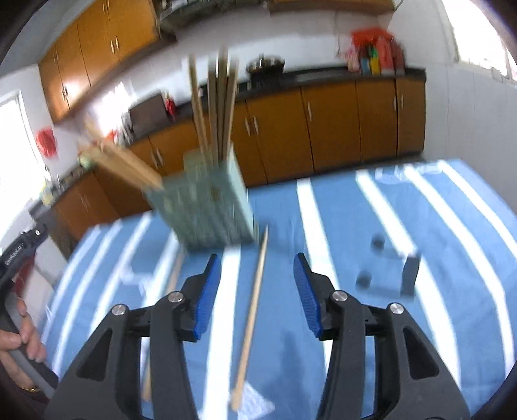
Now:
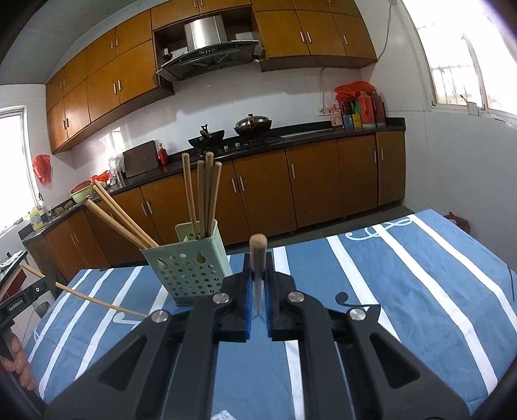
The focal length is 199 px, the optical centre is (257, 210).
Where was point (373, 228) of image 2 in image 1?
[403, 172]
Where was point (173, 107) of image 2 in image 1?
[178, 55]
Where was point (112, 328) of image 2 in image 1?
[121, 290]
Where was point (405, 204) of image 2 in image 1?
[423, 156]
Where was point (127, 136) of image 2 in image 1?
[131, 92]
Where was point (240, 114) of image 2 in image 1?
[251, 56]
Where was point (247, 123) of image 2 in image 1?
[259, 63]
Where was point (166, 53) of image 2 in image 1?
[165, 6]
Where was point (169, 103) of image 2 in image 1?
[172, 52]
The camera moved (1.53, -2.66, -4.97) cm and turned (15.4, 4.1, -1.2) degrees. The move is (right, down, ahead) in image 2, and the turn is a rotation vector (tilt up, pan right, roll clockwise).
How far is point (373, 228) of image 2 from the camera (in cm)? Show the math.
In image 1: (403, 172)
Lens distortion: too large to triangulate
Estimated depth ≈ 44.0 cm
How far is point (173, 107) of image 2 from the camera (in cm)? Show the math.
In image 1: (178, 55)
Lens distortion: too large to triangulate
Estimated depth ≈ 162.3 cm
